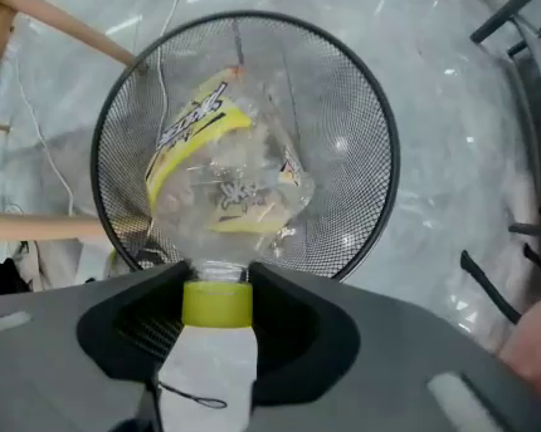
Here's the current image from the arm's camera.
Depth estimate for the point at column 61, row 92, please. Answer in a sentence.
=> In this image, the depth of the point at column 61, row 92 is roughly 302 millimetres.
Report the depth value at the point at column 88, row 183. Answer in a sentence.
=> The point at column 88, row 183 has a depth from the camera of 374 millimetres.
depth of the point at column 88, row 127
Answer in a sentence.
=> The distance from the camera to the point at column 88, row 127 comes out to 345 millimetres.
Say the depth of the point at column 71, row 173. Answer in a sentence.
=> From the lens, the point at column 71, row 173 is about 363 millimetres away.
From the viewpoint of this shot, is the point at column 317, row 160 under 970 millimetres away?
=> yep
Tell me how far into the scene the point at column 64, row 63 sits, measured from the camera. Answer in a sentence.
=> The distance from the camera to the point at column 64, row 63 comes out to 277 millimetres.
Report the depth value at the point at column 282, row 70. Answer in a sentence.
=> The distance from the camera to the point at column 282, row 70 comes out to 362 millimetres.
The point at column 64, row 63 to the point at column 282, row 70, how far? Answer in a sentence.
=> In the real scene, the point at column 64, row 63 and the point at column 282, row 70 are separated by 801 millimetres, point to point.
